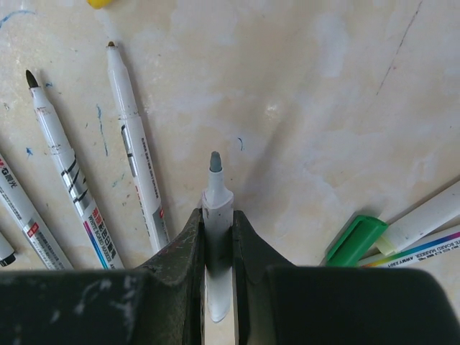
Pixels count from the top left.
My fingers vs the adjacent marker located at column 62, row 154: how far apart, left to right?
left by 2.9 inches
How far is the adjacent marker located at column 62, row 154 from where the picture was taken?
5.1 inches
